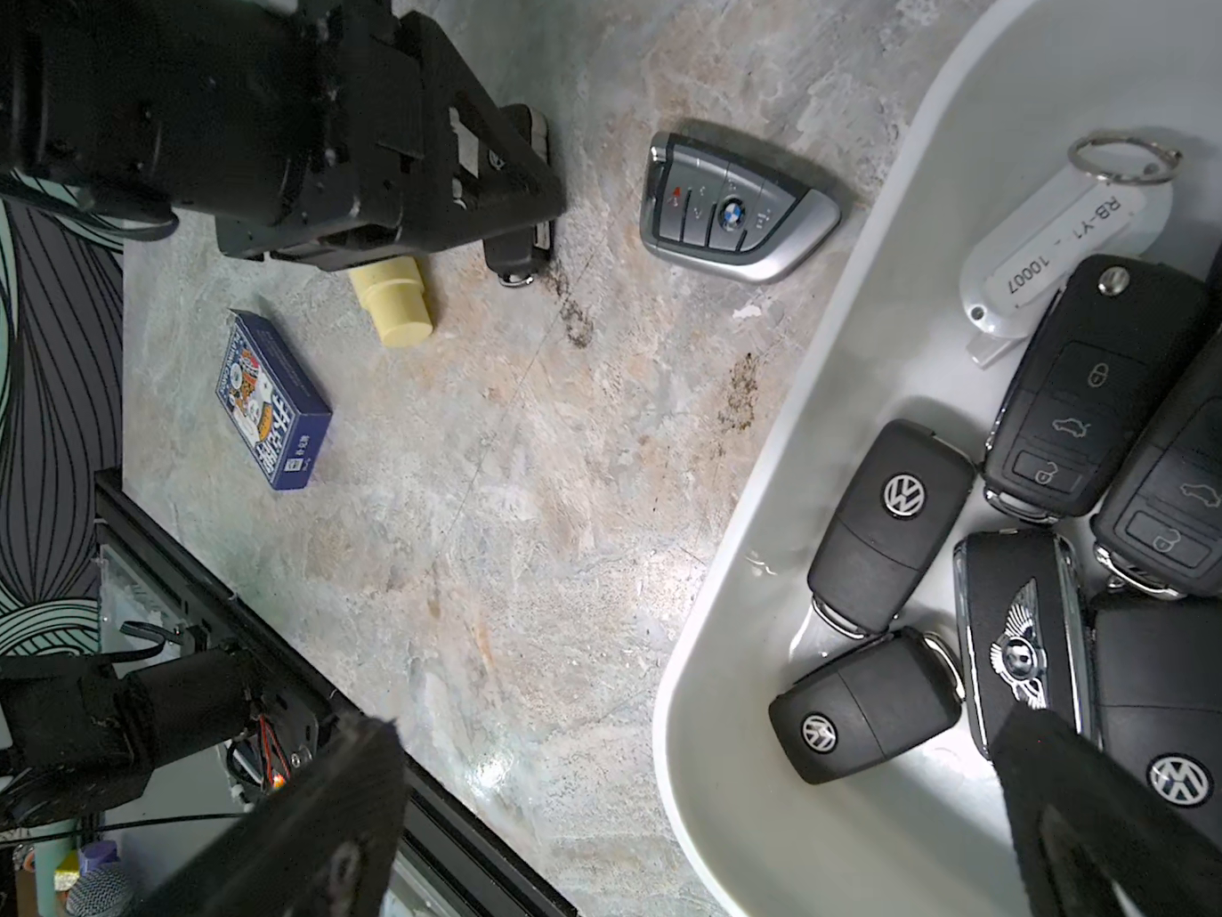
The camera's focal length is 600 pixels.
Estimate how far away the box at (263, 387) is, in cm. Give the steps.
Physical span ≈ 10.0 cm
Edge pixels: (231, 334), (313, 468)
Span in the image = √((313 - 231)² + (468 - 334)²) = 157 px
Depth = focal length · physical span / span in the image = 600 · 10.0 / 157 = 38.2 cm
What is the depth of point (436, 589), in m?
0.320
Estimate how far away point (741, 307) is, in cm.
23.0
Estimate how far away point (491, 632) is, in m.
0.301
